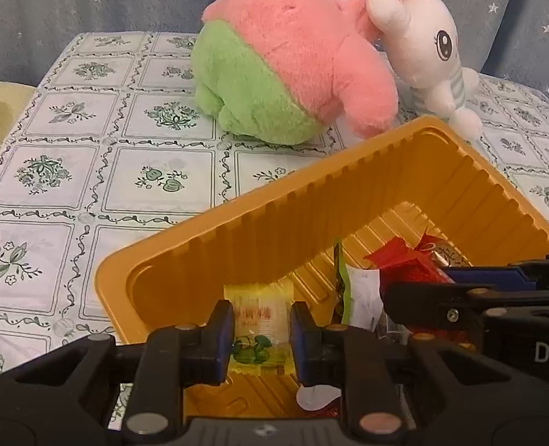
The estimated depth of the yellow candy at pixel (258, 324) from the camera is 14.6 centimeters.
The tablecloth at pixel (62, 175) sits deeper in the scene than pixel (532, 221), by 4.1 centimeters.
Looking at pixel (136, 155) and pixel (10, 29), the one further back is pixel (10, 29).
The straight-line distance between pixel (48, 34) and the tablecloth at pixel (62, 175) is 61.3 centimeters.
